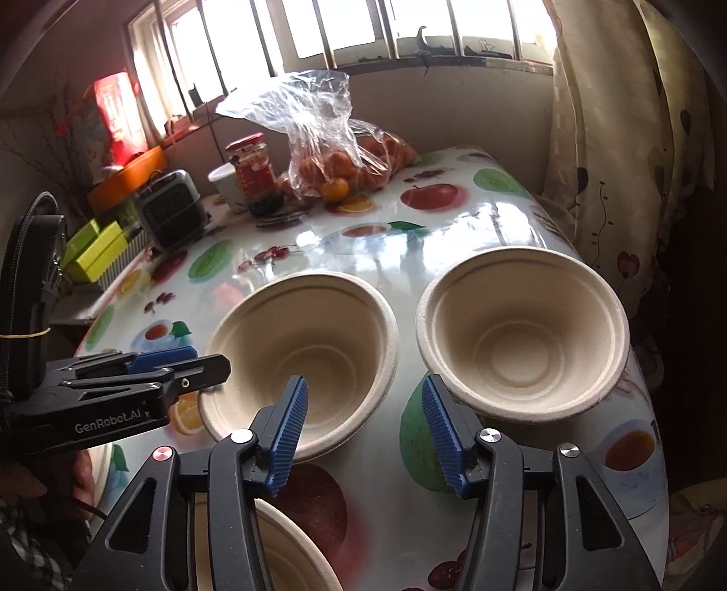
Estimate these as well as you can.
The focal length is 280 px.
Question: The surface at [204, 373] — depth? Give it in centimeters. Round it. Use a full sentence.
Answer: The camera sees the surface at [204, 373] at a depth of 14 centimeters.

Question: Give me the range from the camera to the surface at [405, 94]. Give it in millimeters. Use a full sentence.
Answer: The surface at [405, 94] lies at roughly 452 millimeters from the camera.

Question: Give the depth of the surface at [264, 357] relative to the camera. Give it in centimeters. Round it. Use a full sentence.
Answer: Measured from the camera, the surface at [264, 357] is 20 centimeters away.

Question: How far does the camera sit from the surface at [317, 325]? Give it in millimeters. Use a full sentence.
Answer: Seen from the camera, the surface at [317, 325] lies at a depth of 204 millimeters.

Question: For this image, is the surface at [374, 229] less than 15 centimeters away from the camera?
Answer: no

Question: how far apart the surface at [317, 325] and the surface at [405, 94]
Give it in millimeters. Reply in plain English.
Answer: Straight-line distance, the surface at [317, 325] to the surface at [405, 94]: 534 millimeters.

